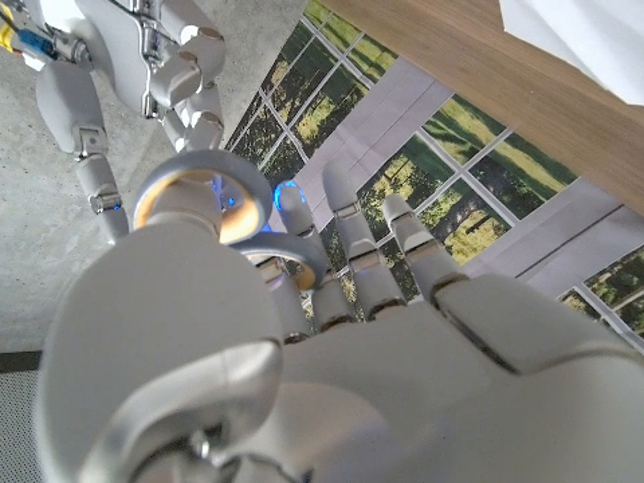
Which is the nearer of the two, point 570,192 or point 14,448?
point 570,192

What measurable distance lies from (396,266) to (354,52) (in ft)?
1.527

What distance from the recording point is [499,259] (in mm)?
461

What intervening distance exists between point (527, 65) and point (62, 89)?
1.405ft

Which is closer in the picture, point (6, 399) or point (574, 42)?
point (574, 42)

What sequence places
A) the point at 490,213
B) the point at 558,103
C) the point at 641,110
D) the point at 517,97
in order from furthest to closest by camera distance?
the point at 490,213 > the point at 517,97 > the point at 558,103 > the point at 641,110

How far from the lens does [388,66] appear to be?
2.106 ft

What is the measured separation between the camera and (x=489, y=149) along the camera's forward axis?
1.665 ft

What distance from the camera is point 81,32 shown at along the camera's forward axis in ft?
0.646

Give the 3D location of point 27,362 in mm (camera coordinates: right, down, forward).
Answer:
(-1152, 436, 1072)

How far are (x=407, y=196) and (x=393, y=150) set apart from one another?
0.093m

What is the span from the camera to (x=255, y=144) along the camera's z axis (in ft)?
2.720

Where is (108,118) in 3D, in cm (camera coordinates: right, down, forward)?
(-55.6, -29.2, 73.9)

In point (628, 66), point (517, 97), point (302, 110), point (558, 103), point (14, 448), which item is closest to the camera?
point (628, 66)

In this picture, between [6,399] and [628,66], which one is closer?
[628,66]

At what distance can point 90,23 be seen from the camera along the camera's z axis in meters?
0.193

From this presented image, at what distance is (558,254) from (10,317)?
150.5 cm

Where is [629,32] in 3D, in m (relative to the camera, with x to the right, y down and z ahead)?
(0.206, -0.129, 0.221)

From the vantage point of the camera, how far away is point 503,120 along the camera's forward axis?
48.7 cm

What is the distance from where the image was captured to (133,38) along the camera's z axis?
18.5 cm

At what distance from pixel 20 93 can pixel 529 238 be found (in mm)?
1014

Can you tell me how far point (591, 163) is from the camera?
395mm

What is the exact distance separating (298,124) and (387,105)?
229mm
